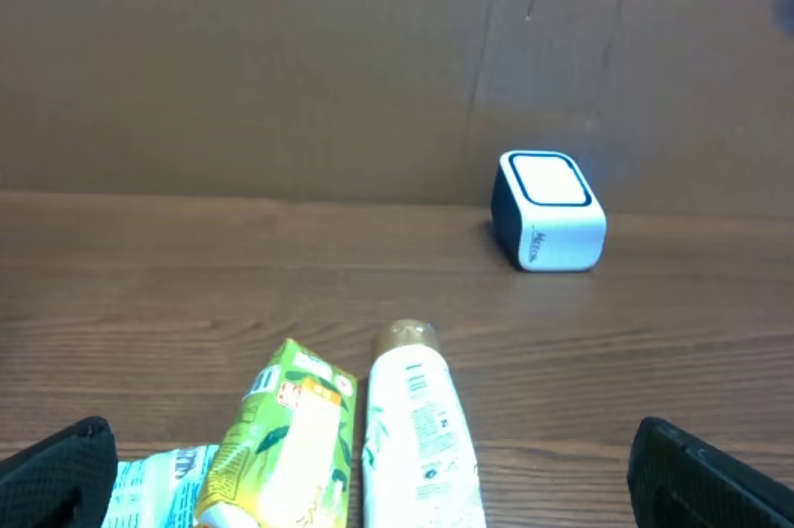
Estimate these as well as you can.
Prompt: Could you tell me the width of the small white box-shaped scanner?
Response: Roughly 11.0cm

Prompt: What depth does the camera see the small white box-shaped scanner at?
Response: Roughly 47.6cm

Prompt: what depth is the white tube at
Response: Roughly 22.7cm

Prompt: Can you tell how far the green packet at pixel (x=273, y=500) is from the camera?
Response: Roughly 22.1cm

